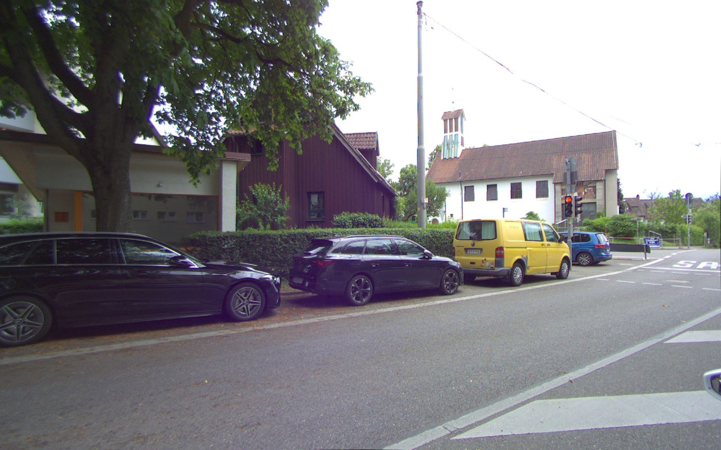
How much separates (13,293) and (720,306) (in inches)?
476

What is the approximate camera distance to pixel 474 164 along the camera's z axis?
183ft

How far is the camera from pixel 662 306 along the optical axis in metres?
7.50

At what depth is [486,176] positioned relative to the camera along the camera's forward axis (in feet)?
175

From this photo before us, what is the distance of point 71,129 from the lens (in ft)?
27.1

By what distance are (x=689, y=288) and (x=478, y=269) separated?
530 cm

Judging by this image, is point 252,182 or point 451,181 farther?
point 451,181

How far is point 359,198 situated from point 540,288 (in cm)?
974

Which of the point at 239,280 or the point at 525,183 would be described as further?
the point at 525,183

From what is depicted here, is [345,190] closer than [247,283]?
No

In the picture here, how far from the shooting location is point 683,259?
1855 centimetres

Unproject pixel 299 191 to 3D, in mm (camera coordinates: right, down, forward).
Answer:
(-3131, -1734, 18178)

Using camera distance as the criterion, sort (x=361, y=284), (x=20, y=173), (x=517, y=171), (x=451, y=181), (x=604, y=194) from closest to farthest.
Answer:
(x=361, y=284), (x=20, y=173), (x=604, y=194), (x=517, y=171), (x=451, y=181)

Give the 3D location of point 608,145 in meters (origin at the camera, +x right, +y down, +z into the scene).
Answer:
(31.70, -10.20, 47.81)

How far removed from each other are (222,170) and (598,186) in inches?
1789

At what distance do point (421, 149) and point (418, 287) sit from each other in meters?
6.55

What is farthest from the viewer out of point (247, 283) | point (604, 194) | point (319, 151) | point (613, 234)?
point (604, 194)

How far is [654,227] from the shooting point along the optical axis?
4331 cm

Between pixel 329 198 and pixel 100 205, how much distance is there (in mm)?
10977

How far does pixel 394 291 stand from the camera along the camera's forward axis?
914cm

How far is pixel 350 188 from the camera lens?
1766cm

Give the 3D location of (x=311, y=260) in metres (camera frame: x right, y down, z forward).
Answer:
(-1.05, 0.64, 7.51)

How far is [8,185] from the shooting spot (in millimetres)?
19326
